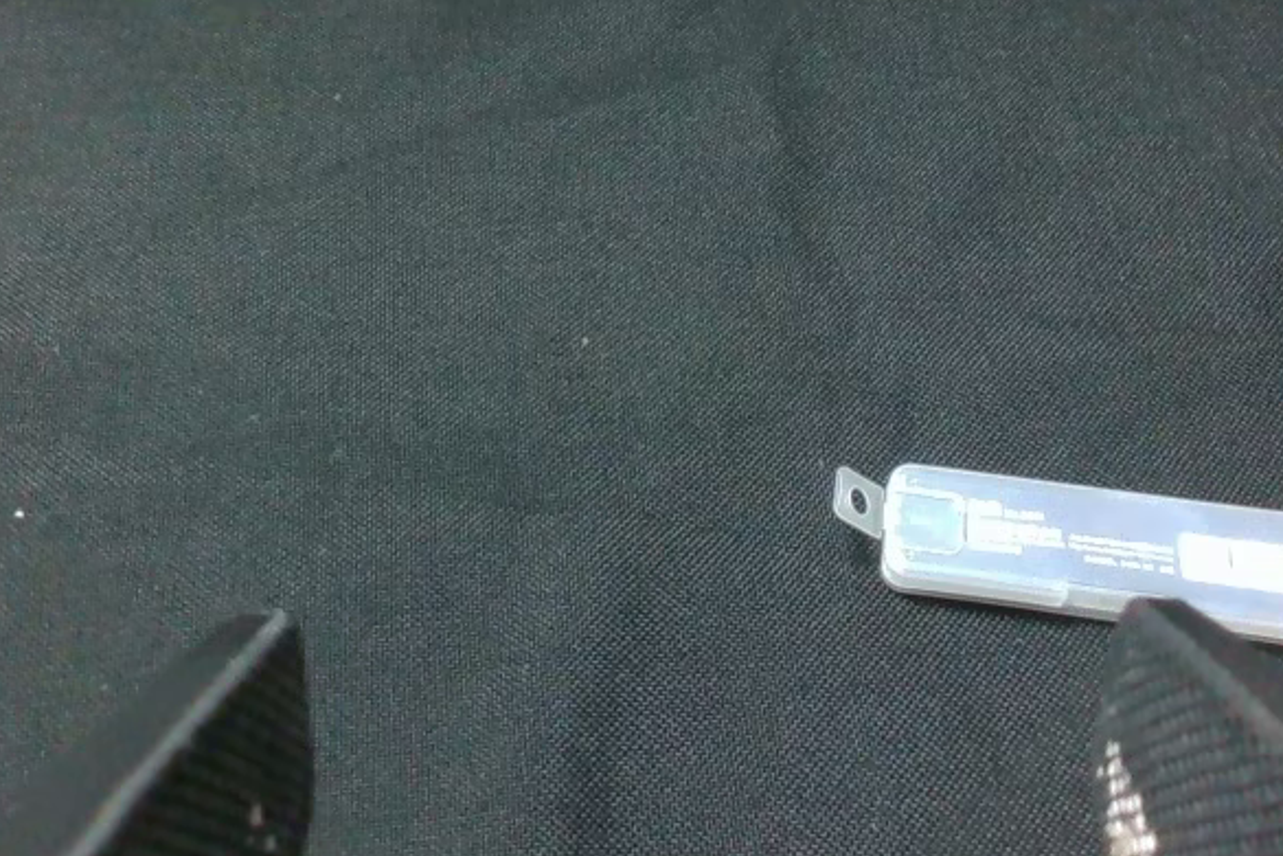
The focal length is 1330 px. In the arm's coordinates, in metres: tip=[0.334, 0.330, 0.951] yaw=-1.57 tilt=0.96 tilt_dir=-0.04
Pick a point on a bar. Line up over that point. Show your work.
Bar: at (1110, 558)
Going straight down, the gripper lands: below the picture
Gap right in the picture ≈ 0.132 m
Gap up in the picture ≈ 0.111 m
Picture right, in the arm's axes = (cos(yaw), sin(yaw)) = (cos(-1.57), sin(-1.57)) = (0.001, -1.000)
Picture up, in the arm's axes = (-sin(yaw), cos(yaw)) = (1.000, 0.001)
Move = gap right × picture right + gap up × picture up = 0.132 × (0.001, -1.000) + 0.111 × (1.000, 0.001) = (0.111, -0.132) m
Goal = tip + move = (0.334, 0.330) + (0.111, -0.132) = (0.445, 0.198) m
Distance to move = √(0.111² + (-0.132)²) = 0.172 m
Lined up before the move (within 0.02 m)? 0.172 ≥ 0.02, so no
